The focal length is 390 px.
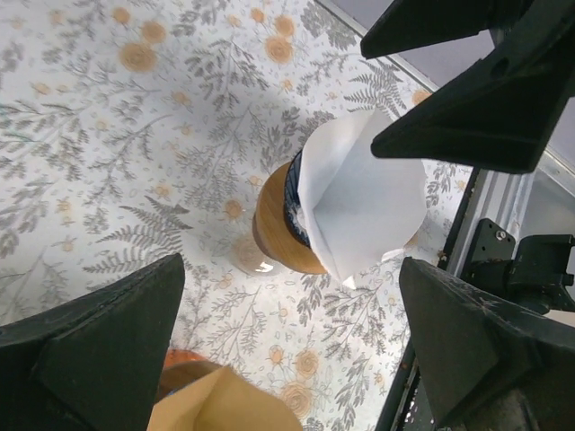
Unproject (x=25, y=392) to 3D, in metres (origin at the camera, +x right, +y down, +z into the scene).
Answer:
(-0.044, 0.030, 0.065)

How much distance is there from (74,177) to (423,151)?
35.7cm

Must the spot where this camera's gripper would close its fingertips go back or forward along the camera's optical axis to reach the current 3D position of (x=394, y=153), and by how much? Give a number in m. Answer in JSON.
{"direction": "forward", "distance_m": 0.059}

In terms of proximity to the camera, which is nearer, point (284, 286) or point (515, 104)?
point (515, 104)

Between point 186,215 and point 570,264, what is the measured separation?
1.393 feet

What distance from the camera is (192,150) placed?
0.455m

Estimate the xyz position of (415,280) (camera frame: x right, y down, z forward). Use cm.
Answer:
(4.4, 2.3, 13.2)

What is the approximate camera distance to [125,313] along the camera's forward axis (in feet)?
0.331

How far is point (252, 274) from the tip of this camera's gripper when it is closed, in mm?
303

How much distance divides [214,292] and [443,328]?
1.141ft

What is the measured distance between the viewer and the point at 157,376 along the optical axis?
0.125 meters

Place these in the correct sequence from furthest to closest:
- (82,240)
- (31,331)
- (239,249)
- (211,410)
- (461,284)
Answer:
1. (239,249)
2. (82,240)
3. (211,410)
4. (461,284)
5. (31,331)

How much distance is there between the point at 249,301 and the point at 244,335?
0.123ft

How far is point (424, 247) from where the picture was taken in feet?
1.762

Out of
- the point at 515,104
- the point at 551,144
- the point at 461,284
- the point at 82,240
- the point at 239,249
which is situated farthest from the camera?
the point at 551,144

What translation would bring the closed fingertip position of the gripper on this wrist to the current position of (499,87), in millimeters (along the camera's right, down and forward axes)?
(86, -74, 9)

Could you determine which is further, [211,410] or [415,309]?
[211,410]

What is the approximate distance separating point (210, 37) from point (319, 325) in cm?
38.5

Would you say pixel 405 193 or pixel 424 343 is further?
pixel 405 193

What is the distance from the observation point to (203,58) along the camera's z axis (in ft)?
1.592

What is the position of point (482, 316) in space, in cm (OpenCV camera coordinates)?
(4.4, 2.3, 8.6)

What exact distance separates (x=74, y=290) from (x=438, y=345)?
0.373 meters

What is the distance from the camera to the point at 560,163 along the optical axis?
0.676 m

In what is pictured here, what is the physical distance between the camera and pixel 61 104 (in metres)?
0.417

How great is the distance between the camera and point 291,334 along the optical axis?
0.445m

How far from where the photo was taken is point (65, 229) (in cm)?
39.1

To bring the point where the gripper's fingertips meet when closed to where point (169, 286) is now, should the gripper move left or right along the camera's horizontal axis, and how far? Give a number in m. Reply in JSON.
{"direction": "left", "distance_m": 0.043}
